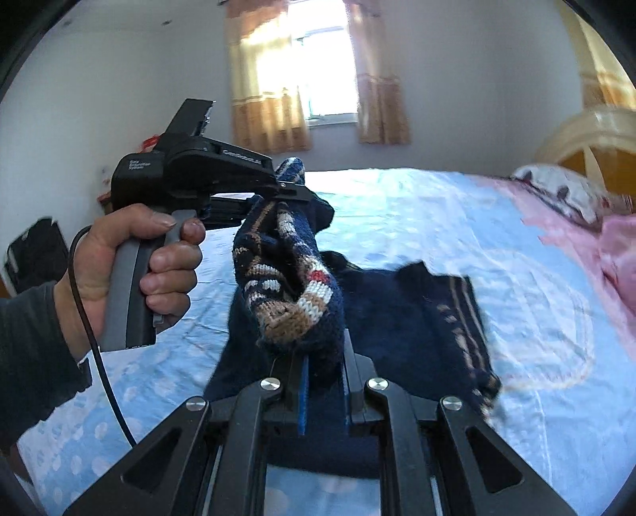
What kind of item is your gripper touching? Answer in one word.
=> Clothing
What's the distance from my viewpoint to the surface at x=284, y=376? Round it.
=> Roughly 8 cm
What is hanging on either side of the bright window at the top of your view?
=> They are gold and beige curtains.
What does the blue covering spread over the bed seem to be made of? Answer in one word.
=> Fabric
